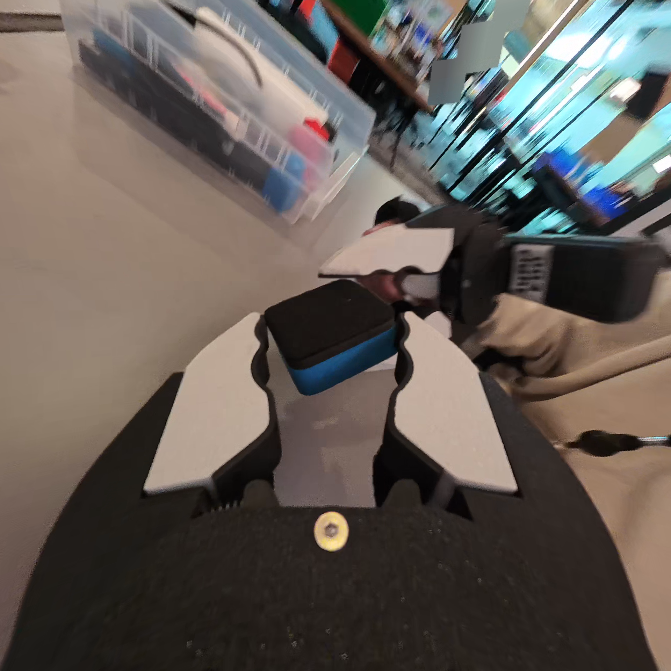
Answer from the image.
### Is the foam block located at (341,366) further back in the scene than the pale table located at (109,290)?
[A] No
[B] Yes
[A]

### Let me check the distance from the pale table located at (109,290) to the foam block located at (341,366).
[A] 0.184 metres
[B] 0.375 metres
[A]

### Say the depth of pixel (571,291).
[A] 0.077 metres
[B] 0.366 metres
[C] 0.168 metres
[C]

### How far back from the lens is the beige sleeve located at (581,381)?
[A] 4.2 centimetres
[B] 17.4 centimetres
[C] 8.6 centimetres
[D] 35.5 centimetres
[D]

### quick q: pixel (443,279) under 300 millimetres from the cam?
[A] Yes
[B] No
[A]

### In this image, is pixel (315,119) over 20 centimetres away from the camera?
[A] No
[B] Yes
[B]

